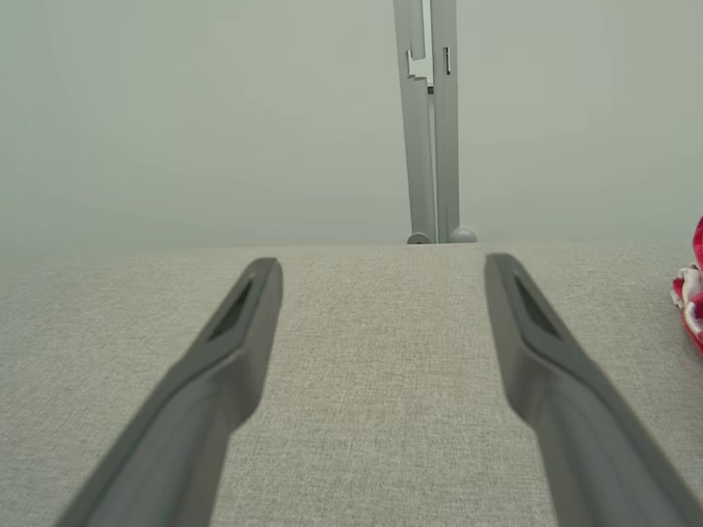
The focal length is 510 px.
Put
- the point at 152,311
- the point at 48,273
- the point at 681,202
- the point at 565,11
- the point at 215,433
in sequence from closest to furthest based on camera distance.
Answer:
the point at 215,433 → the point at 152,311 → the point at 48,273 → the point at 565,11 → the point at 681,202

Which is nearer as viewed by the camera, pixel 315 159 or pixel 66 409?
pixel 66 409

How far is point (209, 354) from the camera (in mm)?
84

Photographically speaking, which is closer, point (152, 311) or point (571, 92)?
point (152, 311)

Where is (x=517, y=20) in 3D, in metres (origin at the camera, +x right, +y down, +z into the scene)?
(0.209, -0.305, 0.616)

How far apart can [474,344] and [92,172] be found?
2.436 ft

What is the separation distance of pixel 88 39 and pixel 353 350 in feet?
2.187

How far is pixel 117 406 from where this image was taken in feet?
1.043

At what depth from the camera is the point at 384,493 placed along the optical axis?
0.246 meters

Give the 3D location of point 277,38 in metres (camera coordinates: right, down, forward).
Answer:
(-0.099, -0.305, 0.678)

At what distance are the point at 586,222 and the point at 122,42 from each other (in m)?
0.713

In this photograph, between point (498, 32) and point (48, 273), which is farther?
point (498, 32)

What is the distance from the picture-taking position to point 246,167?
78.1 cm

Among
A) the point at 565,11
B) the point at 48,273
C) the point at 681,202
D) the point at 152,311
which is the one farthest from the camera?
the point at 681,202

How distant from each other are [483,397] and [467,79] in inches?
19.64

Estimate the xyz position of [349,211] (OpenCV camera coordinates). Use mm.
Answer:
(-2, -81, 786)

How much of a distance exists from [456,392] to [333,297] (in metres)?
0.137

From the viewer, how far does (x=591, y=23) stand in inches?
23.60

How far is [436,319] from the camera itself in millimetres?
358

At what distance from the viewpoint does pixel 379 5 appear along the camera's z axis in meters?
0.634

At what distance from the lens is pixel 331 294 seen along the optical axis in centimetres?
40.4

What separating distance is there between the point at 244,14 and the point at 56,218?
507 millimetres

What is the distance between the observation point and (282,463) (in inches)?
10.52
